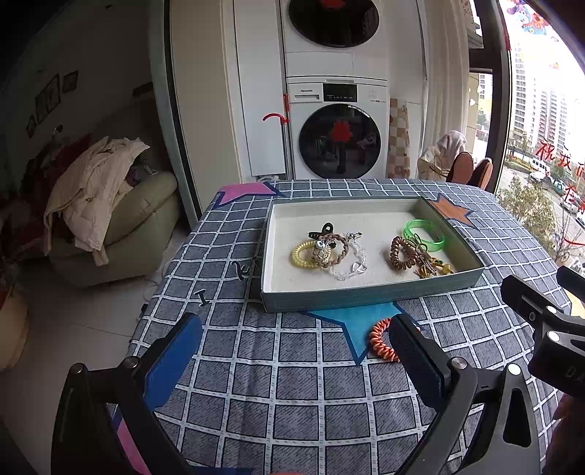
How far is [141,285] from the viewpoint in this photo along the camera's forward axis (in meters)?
1.03

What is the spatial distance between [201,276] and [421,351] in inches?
11.83

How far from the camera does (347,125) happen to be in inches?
44.53

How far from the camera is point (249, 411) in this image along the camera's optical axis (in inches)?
6.20

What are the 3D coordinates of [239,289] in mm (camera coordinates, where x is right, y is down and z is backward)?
(-70, 50, -276)

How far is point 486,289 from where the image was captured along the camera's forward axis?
23.1 centimetres

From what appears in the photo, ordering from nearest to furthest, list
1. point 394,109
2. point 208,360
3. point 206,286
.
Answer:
point 208,360 → point 206,286 → point 394,109

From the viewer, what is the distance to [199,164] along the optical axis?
1.00 meters

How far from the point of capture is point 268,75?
3.177ft

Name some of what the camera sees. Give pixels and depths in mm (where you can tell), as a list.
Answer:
- brown coil hair tie (400, 254)
- yellow coil tie (303, 254)
- teal tray (366, 294): 228 mm
- clear bead bracelet (351, 263)
- green bangle (423, 234)
- orange coil hair tie (380, 339)

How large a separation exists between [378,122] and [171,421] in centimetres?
146.9

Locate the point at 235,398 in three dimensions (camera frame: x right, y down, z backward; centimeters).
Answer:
(-5.5, 13.5, -16.9)

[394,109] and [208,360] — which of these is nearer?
[208,360]

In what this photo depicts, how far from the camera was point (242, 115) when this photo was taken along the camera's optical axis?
1.11 m

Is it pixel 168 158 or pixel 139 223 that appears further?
pixel 168 158

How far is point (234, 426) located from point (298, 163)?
4.375ft

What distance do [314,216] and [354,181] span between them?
0.20 metres

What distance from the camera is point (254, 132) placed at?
3.889 ft
